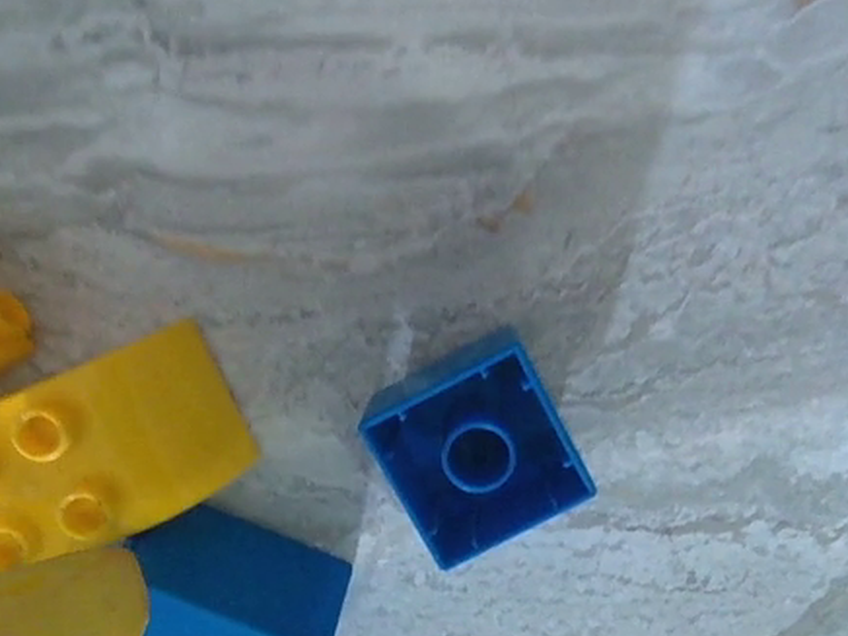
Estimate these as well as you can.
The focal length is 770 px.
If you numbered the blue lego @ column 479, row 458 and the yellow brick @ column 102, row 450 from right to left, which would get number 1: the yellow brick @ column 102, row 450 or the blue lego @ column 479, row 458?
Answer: the blue lego
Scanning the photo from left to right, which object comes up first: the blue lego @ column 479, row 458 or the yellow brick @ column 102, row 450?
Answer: the yellow brick
